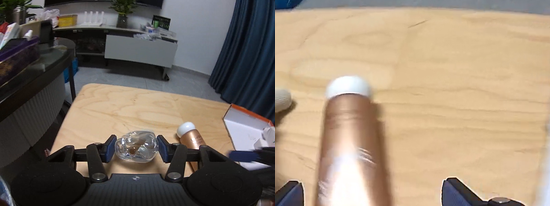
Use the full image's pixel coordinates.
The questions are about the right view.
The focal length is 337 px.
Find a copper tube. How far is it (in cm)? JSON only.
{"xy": [352, 177], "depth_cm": 18.1}
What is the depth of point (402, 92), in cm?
25.1
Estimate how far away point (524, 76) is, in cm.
23.8
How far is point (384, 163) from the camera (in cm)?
21.0
